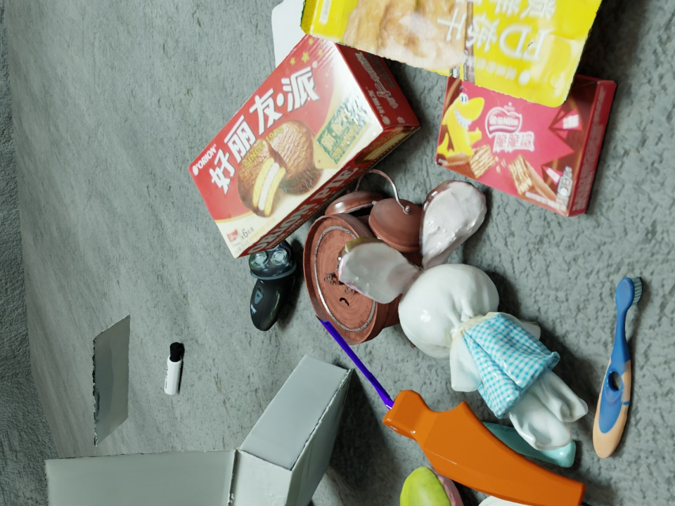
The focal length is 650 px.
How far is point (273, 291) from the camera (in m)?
0.748
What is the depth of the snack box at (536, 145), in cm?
45.9
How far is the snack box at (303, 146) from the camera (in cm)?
61.1
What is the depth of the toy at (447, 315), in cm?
49.1
